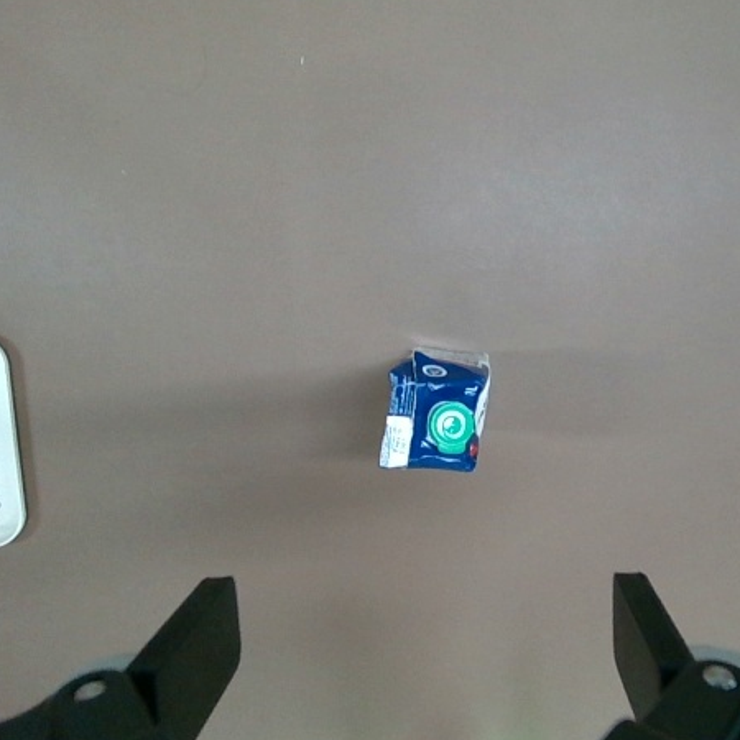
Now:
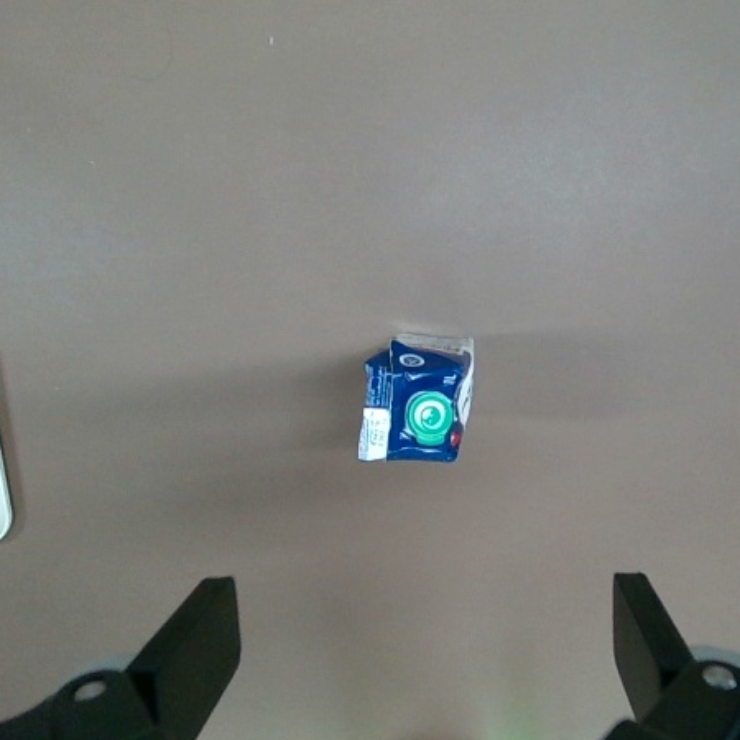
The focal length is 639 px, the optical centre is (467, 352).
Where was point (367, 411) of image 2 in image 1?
[390, 419]
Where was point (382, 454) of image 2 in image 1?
[403, 462]
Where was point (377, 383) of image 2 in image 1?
[401, 392]
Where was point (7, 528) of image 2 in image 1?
[20, 528]
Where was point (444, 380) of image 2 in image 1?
[466, 391]
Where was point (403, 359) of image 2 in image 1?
[426, 369]
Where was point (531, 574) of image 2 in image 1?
[538, 589]
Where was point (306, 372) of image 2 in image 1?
[323, 382]
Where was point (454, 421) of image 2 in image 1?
[473, 432]
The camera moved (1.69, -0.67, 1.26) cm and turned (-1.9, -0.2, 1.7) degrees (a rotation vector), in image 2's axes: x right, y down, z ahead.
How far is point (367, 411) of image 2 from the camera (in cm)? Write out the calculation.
Match in image 1: (390, 419)
Lens distortion: small
Corrected for the turn = (390, 419) rotated by (1.9, 0.2, -1.7) degrees = (394, 400)
Parallax in x = 394 − 367 = 27 px
Pixels from centre = 394 − 467 = -73 px
Depth = (focal length × move right − pixels from centre × move ahead) ÷ parallax = (639 × 1.69 − (-73) × 1.26) ÷ 27 = (1079.91 − (-91.98)) ÷ 27 = 1171.89 ÷ 27 = 43.4 cm
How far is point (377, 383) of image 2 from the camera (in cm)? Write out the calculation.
Match in image 1: (401, 392)
Lens distortion: small
Corrected for the turn = (401, 392) rotated by (1.9, 0.2, -1.7) degrees = (404, 373)
Parallax in x = 404 − 377 = 27 px
Pixels from centre = 404 − 467 = -63 px
Depth = (focal length × move right − pixels from centre × move ahead) ÷ parallax = (639 × 1.69 − (-63) × 1.26) ÷ 27 = (1079.91 − (-79.38)) ÷ 27 = 1159.29 ÷ 27 = 42.9 cm
